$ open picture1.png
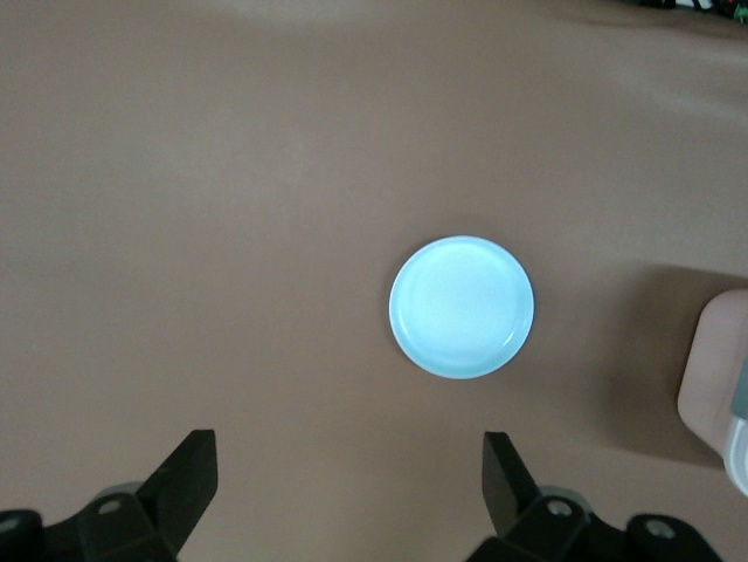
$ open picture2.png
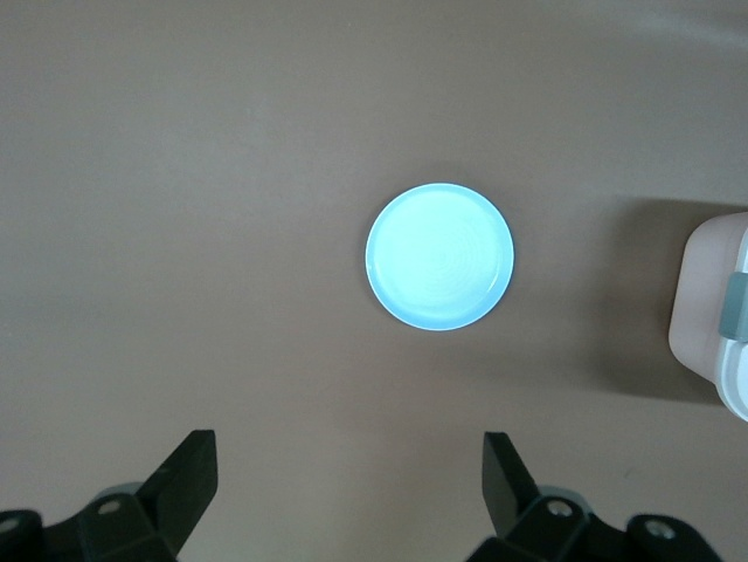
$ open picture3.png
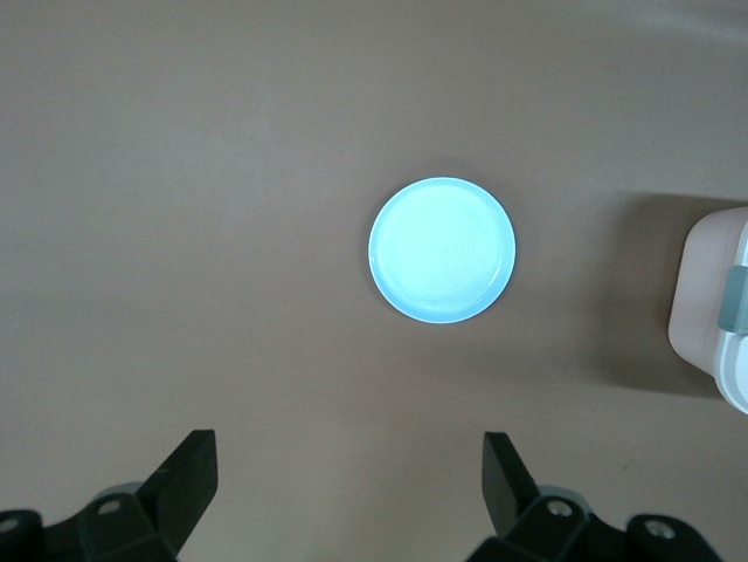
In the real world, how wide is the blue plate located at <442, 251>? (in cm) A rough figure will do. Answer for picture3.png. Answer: roughly 19cm
